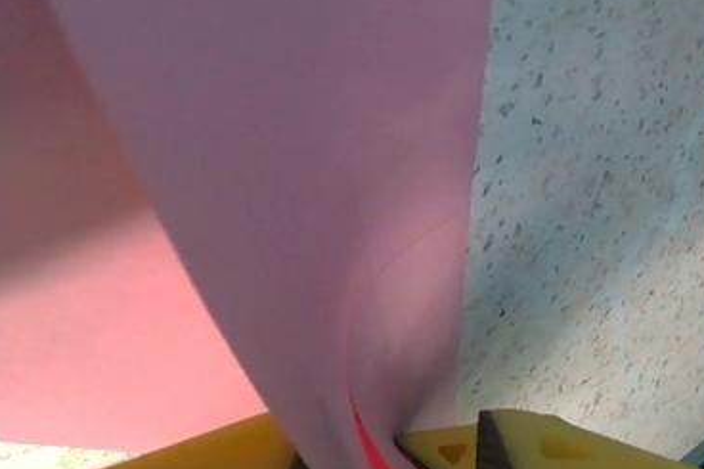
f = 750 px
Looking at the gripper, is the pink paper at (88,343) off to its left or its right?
Left
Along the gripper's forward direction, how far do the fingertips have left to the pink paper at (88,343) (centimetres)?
About 2.0 centimeters
